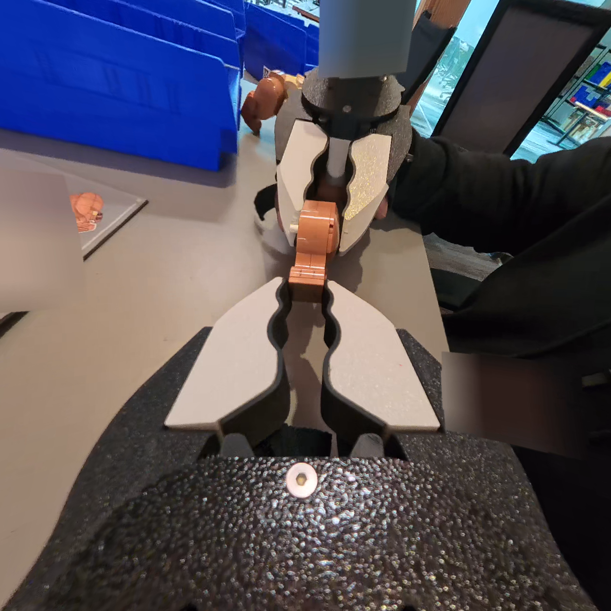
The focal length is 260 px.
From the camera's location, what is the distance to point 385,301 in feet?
0.811

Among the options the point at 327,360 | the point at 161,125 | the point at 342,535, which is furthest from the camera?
the point at 161,125

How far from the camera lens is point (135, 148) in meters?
0.265

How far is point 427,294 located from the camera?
0.271 m

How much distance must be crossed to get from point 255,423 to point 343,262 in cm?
21.6

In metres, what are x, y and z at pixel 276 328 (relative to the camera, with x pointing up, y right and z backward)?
(-0.009, -0.011, -0.098)

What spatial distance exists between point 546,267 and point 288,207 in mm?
272

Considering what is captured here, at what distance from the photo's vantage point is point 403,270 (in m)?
0.284

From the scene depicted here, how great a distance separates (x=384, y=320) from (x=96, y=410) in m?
0.155

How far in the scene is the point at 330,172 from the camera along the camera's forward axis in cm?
21.2

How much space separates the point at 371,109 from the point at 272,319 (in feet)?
0.579

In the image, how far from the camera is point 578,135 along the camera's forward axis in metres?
4.423

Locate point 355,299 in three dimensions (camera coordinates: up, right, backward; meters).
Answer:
(0.003, 0.021, -0.110)

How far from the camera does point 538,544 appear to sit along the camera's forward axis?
4.5 centimetres

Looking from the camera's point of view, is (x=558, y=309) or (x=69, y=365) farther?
(x=558, y=309)

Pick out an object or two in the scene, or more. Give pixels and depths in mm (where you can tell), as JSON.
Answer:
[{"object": "grey table", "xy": [158, 297], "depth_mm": 185}, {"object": "brown lego build", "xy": [264, 99], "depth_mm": 338}, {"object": "small white pin", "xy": [292, 227]}, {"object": "orange-brown lego assembly", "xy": [314, 238], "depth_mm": 122}]

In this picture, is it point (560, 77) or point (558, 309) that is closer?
point (558, 309)

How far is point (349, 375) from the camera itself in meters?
0.075
